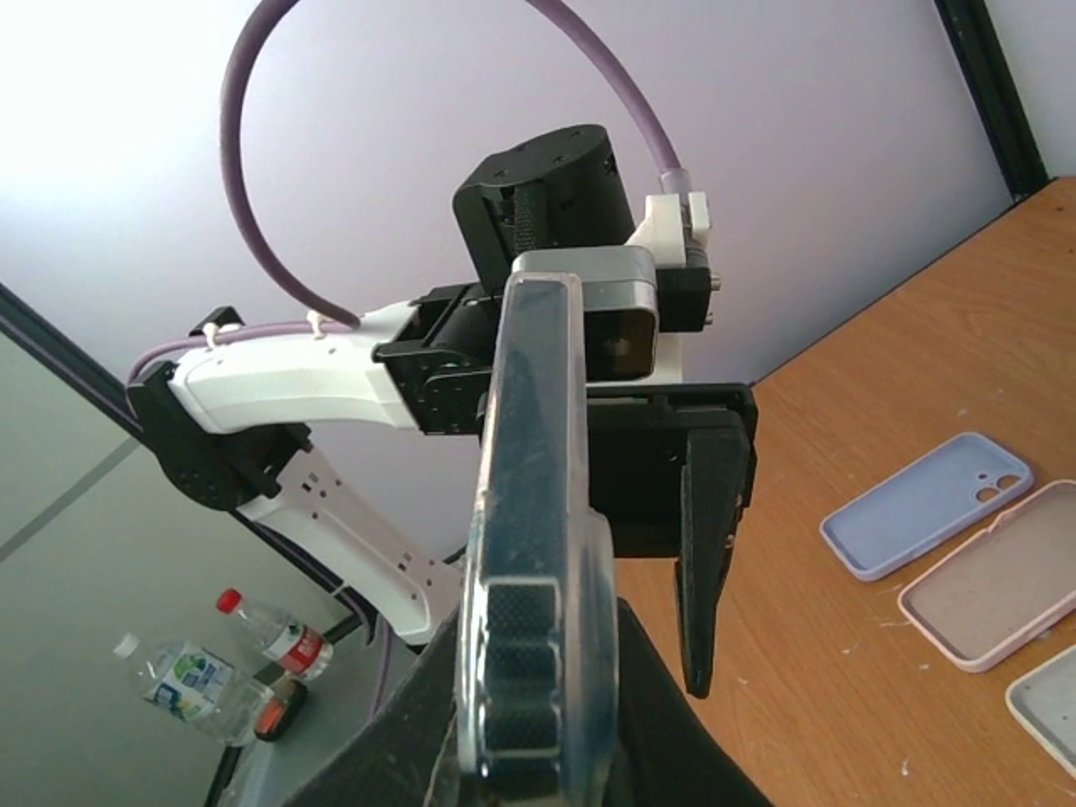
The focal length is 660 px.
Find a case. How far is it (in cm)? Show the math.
Location: (935, 496)
Edges: (839, 556), (1008, 452)
Size in pixels = √((1008 - 839)² + (556 - 452)²) = 198 px
Actual size ≈ 15.3 cm
Depth = focal length × actual size / size in pixels = 660 × 15.3 / 198 = 51.0 cm
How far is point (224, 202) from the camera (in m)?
0.719
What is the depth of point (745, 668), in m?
0.531
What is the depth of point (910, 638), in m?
0.465
